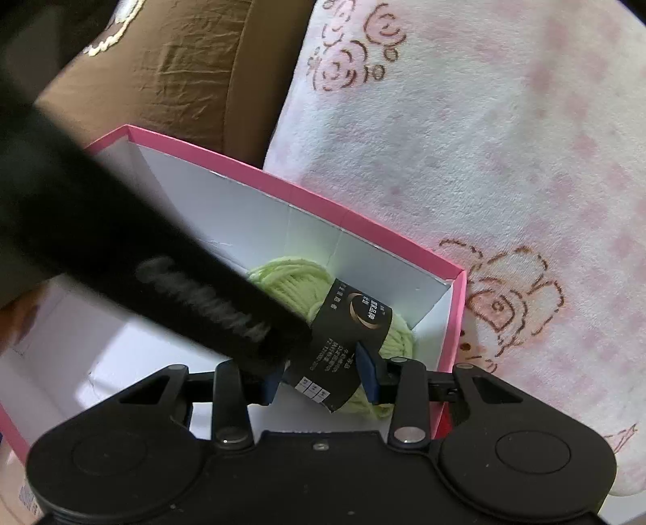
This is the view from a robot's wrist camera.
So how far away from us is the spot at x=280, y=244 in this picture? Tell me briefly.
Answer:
Somewhere near 19.8 cm.
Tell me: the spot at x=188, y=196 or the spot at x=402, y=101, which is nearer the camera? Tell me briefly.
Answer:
Should be the spot at x=402, y=101.
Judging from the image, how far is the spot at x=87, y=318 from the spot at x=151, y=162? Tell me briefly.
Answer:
roughly 13.7 cm
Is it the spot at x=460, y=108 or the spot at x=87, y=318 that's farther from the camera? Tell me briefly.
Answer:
That's the spot at x=87, y=318.
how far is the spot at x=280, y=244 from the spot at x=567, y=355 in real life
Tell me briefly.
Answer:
Just about 21.2 cm.
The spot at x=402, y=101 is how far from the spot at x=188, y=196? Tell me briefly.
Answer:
Roughly 16.4 cm.
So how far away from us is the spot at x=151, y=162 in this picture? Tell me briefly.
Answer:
Roughly 19.5 cm from the viewpoint.
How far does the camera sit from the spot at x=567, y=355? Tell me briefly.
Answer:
It's about 14.6 cm away.
